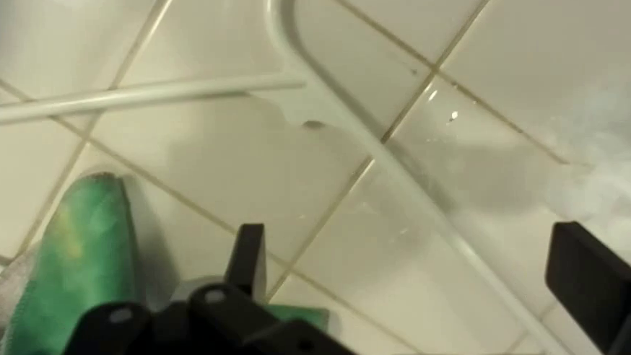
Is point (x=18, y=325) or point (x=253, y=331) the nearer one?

point (x=253, y=331)

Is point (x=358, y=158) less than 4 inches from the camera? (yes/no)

No

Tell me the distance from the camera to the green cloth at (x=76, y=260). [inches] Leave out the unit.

9

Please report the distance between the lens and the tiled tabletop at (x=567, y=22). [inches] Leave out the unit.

8

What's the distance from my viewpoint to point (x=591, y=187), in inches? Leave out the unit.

8

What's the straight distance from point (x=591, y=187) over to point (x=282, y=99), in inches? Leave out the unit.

5

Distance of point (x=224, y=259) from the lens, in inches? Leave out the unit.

10

